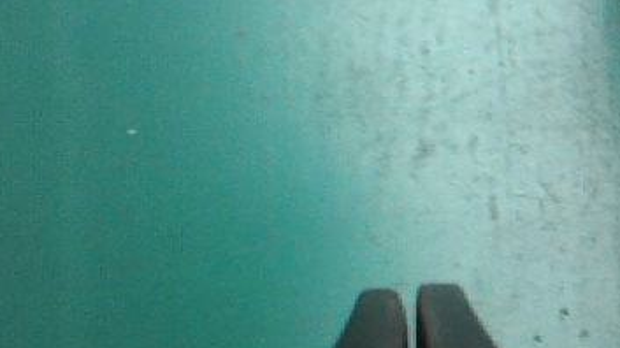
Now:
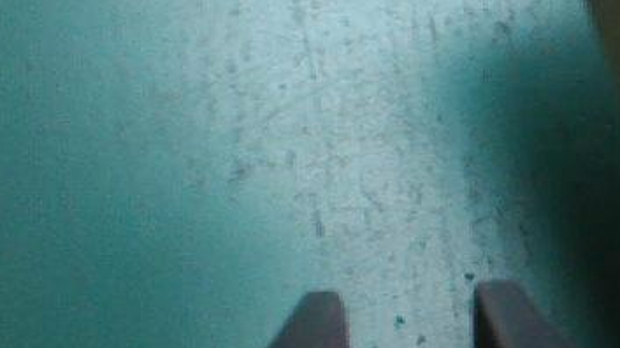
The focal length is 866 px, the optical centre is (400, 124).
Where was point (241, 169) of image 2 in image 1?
[424, 147]
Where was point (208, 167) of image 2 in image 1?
[394, 143]
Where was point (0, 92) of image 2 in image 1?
[215, 55]
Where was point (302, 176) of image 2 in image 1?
[482, 160]
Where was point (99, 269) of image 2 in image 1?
[287, 229]
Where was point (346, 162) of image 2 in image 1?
[526, 150]
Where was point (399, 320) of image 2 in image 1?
[564, 312]
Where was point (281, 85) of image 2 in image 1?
[470, 70]
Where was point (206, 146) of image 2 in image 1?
[394, 123]
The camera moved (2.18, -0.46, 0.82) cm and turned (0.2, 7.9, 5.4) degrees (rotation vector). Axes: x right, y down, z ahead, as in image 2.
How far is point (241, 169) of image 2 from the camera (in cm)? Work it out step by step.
Same point in image 1: (424, 147)
Lens distortion: small
With the camera's turn undone = (424, 147) rotated by (-0.2, -7.9, -5.4) degrees = (307, 153)
Shift in x = 307 - 241 = 66 px
Pixels from centre = 307 - 400 = -93 px
Depth = (focal length · move right - pixels from centre · move ahead) / shift = (866 · 2.18 - (-93) · 0.82) / 66 = (1887.88 - (-76.26)) / 66 = 1964.14 / 66 = 29.8 cm
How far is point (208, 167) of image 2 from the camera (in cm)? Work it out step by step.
Same point in image 1: (394, 143)
Lens distortion: small
With the camera's turn undone = (394, 143) rotated by (-0.2, -7.9, -5.4) degrees = (276, 152)
Shift in x = 276 - 208 = 68 px
Pixels from centre = 276 - 400 = -124 px
Depth = (focal length · move right - pixels from centre · move ahead) / shift = (866 · 2.18 - (-124) · 0.82) / 68 = (1887.88 - (-101.68)) / 68 = 1989.56 / 68 = 29.3 cm
